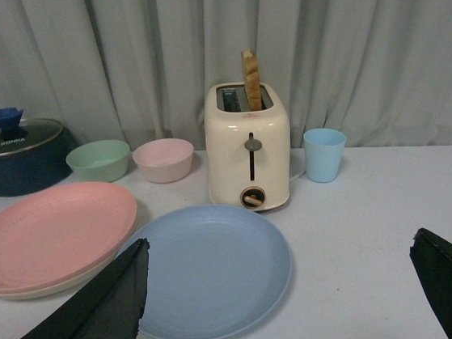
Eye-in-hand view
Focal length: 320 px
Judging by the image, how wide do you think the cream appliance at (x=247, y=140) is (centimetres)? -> 12.4 cm wide.
